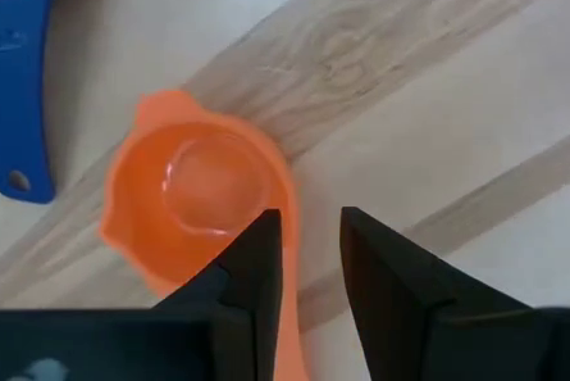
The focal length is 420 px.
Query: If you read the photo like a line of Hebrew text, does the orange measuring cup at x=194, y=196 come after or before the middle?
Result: After
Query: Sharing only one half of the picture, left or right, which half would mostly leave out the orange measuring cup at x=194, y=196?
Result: Right
